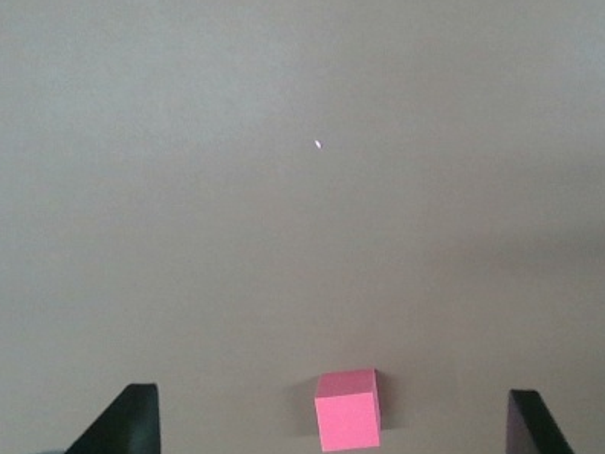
What would you say the width of the red block is? [inches]
2.5in.
From the camera, how far is the red block? [inches]
24.0in.
